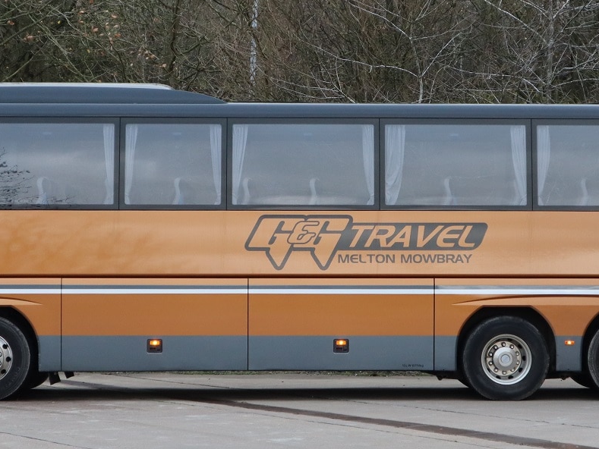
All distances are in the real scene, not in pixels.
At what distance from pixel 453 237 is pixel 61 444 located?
580 cm

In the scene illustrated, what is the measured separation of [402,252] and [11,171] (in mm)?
4547

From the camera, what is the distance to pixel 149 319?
51.1ft

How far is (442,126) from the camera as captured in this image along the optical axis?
15785 millimetres

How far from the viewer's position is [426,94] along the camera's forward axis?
24068 millimetres

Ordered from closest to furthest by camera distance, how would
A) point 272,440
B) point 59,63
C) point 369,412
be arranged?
point 272,440 < point 369,412 < point 59,63

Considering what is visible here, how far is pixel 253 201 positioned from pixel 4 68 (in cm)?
1639

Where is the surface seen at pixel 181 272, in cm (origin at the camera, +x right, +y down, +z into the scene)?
(-133, 54, 1552)

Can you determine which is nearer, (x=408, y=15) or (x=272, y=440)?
(x=272, y=440)

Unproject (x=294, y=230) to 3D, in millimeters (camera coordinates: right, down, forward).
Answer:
(-51, 73, 15597)

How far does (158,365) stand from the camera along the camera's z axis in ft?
51.2

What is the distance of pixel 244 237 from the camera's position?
15577 mm

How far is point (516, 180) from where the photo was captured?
15654mm

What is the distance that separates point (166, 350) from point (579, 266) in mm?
4789

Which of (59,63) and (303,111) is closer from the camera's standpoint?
(303,111)

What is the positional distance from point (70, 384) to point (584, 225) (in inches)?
290

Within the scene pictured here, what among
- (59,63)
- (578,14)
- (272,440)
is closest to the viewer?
(272,440)

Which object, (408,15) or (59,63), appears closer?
(408,15)

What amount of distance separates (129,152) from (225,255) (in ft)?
5.30

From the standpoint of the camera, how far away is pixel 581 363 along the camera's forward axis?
1577 cm

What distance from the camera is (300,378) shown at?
1971cm

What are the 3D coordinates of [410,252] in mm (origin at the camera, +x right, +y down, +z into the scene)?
(1259, 314, 15557)

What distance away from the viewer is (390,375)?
21.0 m
